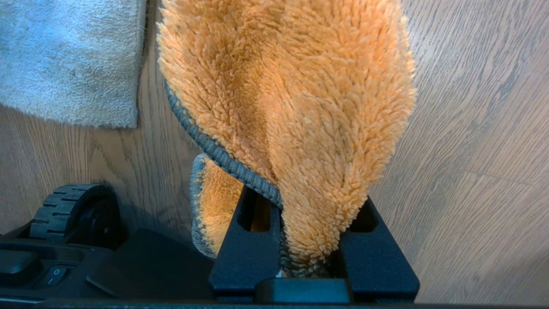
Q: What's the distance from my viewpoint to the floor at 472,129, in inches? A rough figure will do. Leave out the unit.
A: 17
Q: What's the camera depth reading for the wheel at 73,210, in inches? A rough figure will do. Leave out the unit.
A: 16
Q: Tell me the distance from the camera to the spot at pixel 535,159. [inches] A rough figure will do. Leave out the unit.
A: 17
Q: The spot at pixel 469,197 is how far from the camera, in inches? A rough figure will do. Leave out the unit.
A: 19
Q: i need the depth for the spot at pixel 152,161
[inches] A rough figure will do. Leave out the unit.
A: 19
